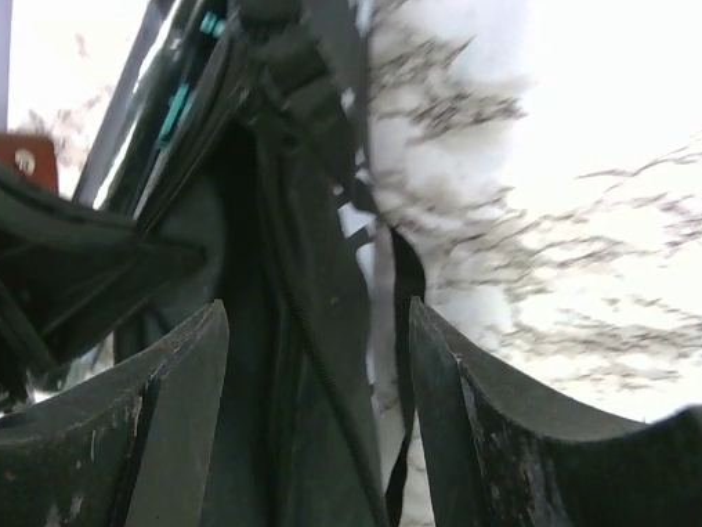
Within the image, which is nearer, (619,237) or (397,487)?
(619,237)

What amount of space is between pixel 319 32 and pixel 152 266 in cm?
12.4

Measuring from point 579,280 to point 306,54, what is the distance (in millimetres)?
202

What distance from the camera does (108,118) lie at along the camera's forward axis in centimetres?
39.8

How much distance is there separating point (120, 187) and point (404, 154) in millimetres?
218

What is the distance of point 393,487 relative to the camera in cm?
36.8

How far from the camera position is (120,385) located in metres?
0.090

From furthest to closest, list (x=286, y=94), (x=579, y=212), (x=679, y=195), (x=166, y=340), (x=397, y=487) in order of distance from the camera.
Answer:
(x=397, y=487), (x=579, y=212), (x=679, y=195), (x=286, y=94), (x=166, y=340)

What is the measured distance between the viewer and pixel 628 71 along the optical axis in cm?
28.6

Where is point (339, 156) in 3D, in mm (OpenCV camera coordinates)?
(-5, -44, 223)

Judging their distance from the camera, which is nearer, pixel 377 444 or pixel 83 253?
pixel 83 253

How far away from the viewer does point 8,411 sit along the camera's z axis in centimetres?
19.9

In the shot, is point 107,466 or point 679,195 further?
point 679,195

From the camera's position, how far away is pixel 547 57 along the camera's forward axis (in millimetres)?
304

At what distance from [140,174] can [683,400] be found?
379 mm

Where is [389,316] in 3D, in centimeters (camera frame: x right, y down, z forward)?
(2.5, 3.5, 36.3)

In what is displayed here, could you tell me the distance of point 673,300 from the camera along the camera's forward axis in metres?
0.283

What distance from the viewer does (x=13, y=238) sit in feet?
0.597

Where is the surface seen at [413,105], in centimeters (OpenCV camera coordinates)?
(4.0, -10.1, 34.5)

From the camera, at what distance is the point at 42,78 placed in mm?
539

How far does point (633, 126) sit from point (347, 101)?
0.549 ft

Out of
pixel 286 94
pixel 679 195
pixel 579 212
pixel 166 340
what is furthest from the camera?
pixel 579 212

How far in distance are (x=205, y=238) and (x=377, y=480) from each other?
14.9cm
